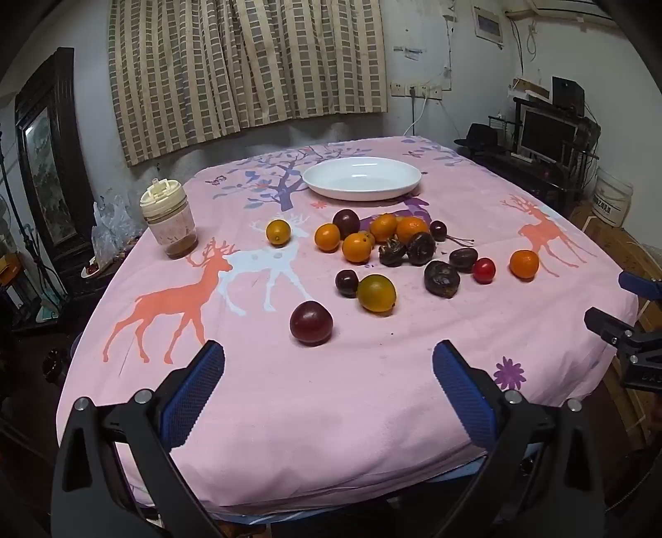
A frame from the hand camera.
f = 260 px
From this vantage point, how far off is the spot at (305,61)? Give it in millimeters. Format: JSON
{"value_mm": 889}
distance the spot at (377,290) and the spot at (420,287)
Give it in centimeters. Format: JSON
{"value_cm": 6.9}
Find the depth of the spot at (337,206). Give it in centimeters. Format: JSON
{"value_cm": 45.7}
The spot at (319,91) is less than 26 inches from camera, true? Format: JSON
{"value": false}
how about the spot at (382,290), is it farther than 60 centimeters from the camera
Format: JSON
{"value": false}
